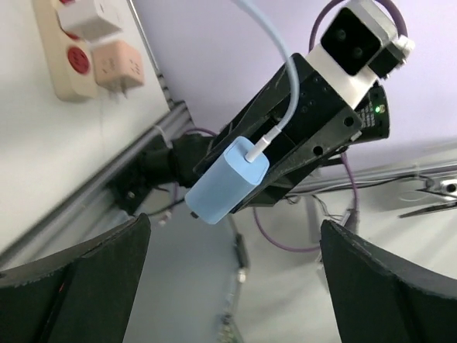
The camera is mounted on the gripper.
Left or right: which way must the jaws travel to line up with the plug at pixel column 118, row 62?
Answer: Left, judging by the image.
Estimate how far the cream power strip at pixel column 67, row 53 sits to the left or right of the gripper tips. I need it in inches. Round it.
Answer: 9 in left, approximately.
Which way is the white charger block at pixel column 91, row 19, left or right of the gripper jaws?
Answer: Left, as far as I can tell.
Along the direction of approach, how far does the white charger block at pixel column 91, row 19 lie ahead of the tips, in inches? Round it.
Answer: Close to 12 in.
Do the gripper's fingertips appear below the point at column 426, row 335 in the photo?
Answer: No.
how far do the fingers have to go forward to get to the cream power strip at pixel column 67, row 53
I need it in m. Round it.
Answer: Close to 0.29 m.
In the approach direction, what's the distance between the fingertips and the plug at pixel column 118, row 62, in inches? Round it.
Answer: That'd be 14 in.
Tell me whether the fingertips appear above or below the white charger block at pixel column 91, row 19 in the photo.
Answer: In the photo, the fingertips are below the white charger block at pixel column 91, row 19.
